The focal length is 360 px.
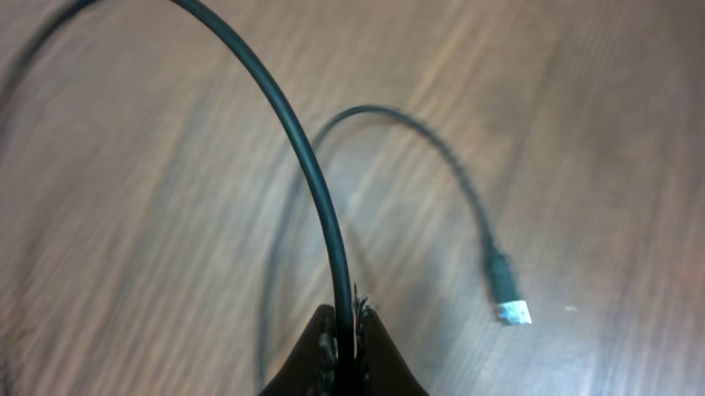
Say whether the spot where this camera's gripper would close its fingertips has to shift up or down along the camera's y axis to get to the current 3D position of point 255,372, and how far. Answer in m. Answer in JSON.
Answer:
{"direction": "down", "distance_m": 0.064}

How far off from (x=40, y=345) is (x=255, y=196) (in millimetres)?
148

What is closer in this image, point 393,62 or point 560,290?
point 560,290

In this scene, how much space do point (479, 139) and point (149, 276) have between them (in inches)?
8.46

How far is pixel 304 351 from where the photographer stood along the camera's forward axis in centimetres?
6.8

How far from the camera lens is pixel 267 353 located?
0.661ft

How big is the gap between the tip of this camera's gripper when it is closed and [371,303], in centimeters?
11.4

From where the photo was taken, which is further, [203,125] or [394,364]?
[203,125]

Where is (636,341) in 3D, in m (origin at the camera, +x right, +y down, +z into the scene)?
(0.161, 0.082, 0.202)

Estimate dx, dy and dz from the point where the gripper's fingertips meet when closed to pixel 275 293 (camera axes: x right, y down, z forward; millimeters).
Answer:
(-44, 21, 112)

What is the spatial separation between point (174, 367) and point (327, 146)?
15.5 cm

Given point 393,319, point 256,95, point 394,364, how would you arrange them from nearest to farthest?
point 394,364
point 393,319
point 256,95

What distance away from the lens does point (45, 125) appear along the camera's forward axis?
0.734 ft

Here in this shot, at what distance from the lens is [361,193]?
216 mm

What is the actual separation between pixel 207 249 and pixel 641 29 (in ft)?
1.02

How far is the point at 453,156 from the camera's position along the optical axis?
0.719ft

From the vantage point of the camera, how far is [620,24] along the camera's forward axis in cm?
23.3

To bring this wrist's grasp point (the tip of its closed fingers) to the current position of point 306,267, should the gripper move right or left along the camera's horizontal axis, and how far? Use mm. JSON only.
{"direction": "left", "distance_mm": 26}

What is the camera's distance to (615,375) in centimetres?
19.9

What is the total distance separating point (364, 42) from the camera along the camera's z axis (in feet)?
0.76

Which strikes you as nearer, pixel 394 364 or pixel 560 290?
pixel 394 364

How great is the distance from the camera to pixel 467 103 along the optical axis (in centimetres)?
22.5

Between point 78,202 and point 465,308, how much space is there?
0.786 ft

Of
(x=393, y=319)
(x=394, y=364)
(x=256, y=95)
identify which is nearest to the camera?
(x=394, y=364)

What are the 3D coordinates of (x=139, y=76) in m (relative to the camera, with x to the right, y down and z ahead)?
(-0.138, -0.079, 0.229)

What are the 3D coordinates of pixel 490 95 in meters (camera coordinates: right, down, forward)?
(0.087, -0.066, 0.226)

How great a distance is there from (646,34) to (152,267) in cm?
34.4
